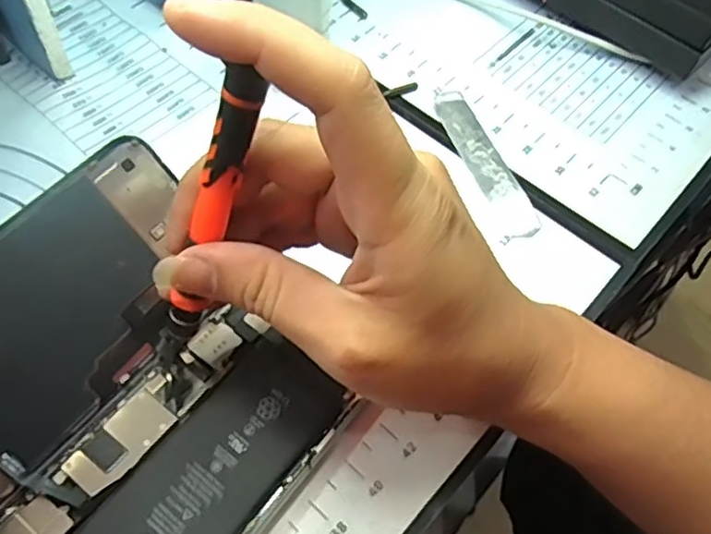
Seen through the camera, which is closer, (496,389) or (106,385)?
(496,389)

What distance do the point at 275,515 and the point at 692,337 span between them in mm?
1029

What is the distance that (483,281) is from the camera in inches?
7.81

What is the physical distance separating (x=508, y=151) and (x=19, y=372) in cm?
24.3

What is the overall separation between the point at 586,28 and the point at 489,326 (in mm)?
255

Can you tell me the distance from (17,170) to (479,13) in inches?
10.69

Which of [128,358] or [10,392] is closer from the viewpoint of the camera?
[10,392]

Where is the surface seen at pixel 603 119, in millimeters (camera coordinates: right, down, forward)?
(134, -79, 351)

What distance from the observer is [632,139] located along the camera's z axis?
34.4 cm

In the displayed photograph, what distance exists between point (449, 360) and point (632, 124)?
21.9 centimetres

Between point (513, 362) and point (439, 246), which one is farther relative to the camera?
point (513, 362)

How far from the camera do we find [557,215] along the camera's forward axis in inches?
12.39

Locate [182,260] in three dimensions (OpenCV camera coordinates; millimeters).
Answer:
(-55, -2, 205)

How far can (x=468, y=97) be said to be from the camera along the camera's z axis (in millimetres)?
354

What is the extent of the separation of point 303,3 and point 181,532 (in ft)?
0.750

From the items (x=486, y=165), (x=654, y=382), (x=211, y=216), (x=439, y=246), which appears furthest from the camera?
(x=486, y=165)

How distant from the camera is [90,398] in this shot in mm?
240

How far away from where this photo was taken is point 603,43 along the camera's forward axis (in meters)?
0.374

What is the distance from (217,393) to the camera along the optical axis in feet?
0.834

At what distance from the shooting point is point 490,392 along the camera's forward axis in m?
0.214

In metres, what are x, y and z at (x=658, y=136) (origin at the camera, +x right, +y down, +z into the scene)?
(0.161, -0.069, 0.346)

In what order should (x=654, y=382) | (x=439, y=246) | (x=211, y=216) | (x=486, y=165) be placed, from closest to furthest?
(x=439, y=246), (x=211, y=216), (x=654, y=382), (x=486, y=165)

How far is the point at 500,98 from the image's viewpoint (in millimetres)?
355
